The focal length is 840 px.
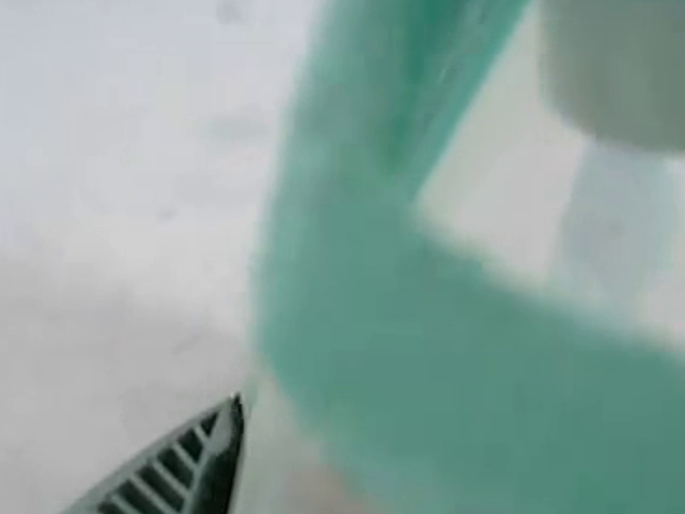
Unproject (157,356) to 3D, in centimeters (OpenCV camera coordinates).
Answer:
(-5.8, 3.1, 26.0)

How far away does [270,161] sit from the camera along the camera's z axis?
0.313m

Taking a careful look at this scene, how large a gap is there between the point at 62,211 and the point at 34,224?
1.0 centimetres

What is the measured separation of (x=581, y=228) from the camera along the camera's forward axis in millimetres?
281

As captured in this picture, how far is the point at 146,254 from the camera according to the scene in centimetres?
28.2

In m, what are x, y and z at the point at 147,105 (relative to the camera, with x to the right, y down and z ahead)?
(-0.074, -0.058, 0.322)

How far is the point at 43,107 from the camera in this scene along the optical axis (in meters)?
0.315

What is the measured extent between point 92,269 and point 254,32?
13.1 cm

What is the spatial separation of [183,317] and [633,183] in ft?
0.522

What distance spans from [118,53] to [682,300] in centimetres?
22.8

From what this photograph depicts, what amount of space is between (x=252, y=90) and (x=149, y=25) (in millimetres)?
55

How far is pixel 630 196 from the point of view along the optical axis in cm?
29.1

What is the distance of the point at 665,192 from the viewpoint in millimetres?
295

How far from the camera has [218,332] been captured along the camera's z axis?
0.878 ft

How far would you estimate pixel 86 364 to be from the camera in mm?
256

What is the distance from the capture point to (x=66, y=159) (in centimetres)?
30.2

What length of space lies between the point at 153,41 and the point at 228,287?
0.401ft

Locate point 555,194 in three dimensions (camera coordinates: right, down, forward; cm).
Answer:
(7.1, -2.1, 28.5)
